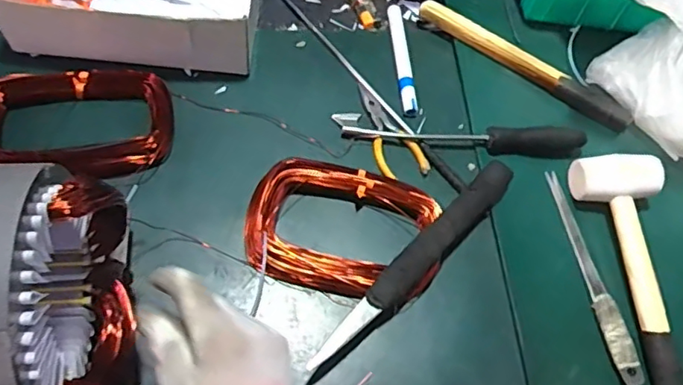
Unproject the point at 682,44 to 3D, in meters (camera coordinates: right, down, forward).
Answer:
(0.365, -0.158, 0.616)

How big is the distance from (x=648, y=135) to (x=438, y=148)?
0.237m

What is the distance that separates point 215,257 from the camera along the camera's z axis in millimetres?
522

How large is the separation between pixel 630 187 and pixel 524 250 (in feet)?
0.399

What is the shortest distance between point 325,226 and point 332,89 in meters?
0.159

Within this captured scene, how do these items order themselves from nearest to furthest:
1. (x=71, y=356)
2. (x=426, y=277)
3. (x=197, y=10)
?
(x=71, y=356) < (x=426, y=277) < (x=197, y=10)

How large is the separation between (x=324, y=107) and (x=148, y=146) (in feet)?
0.607

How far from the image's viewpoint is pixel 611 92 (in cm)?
67.2

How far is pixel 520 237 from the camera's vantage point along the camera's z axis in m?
0.561

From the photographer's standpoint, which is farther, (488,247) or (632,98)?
(632,98)

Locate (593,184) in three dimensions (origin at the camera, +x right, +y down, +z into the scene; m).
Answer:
(0.244, -0.008, 0.559)

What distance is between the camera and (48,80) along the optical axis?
56.0 cm

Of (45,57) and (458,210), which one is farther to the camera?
(45,57)

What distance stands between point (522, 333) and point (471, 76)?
288mm

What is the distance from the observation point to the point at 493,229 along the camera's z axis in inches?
22.13

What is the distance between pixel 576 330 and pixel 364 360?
196 millimetres

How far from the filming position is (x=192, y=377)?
1.177 ft

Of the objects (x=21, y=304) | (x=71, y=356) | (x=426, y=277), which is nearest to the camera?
(x=21, y=304)

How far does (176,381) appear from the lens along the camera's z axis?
35.9cm

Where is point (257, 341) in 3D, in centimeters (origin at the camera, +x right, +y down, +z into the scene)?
(-5.4, 9.5, 36.7)

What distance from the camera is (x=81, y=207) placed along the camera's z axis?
344 mm

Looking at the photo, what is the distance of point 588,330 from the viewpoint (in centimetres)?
52.1

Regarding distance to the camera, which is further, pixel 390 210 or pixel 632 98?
pixel 632 98
